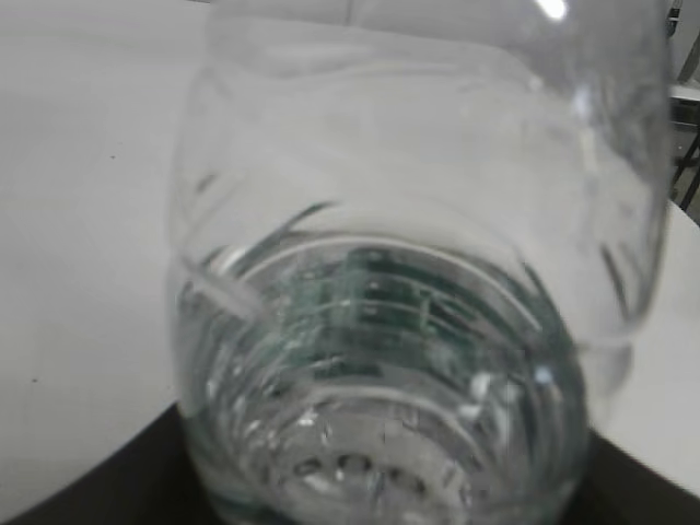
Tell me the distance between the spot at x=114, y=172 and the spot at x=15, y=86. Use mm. 107
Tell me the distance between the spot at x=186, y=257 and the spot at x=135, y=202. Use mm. 43
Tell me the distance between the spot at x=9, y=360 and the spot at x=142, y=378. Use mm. 38
